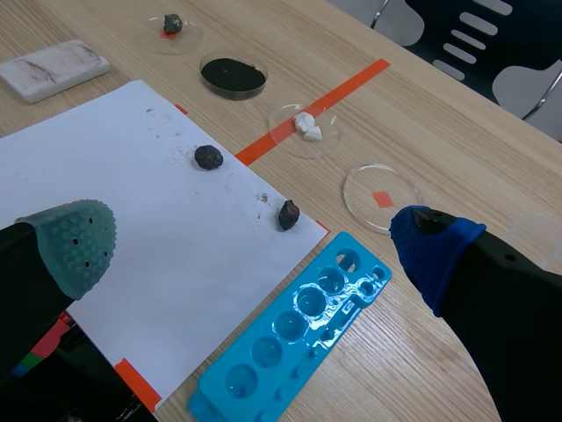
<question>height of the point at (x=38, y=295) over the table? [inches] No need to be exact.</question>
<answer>8 in.</answer>
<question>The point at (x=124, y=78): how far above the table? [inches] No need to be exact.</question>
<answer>0 in.</answer>
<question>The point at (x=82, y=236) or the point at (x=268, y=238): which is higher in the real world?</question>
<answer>The point at (x=82, y=236).</answer>
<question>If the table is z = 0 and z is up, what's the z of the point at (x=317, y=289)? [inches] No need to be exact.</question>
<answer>3 in.</answer>
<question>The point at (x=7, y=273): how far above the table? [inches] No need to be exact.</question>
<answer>8 in.</answer>
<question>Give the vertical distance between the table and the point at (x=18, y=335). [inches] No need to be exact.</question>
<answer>8 in.</answer>
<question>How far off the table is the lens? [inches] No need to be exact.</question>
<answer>12 in.</answer>
